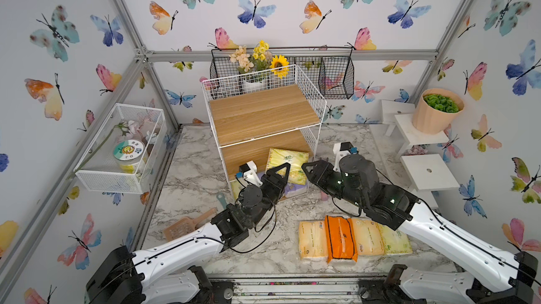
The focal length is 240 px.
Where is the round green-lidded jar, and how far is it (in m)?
(128, 153), 0.659 m
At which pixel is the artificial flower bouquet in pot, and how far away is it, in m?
(255, 64), 0.867 m
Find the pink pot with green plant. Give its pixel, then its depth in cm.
(435, 110), 79.0 cm
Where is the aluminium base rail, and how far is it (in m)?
(342, 295), 0.759 m
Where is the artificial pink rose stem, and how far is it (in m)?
(145, 130), 0.800 m
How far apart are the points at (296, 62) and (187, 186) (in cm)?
68.8
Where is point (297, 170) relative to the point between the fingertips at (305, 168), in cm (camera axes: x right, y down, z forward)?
-2.2, 0.4, -0.2
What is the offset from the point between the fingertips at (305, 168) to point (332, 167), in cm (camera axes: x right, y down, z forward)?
6.1, -1.0, -8.6
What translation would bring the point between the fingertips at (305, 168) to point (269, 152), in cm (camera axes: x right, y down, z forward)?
-10.7, -4.6, 3.8
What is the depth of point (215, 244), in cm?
52.5
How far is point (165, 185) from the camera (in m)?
1.011
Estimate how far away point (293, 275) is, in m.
0.802
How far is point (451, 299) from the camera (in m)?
0.519
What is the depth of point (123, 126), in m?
0.773
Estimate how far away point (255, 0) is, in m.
0.825
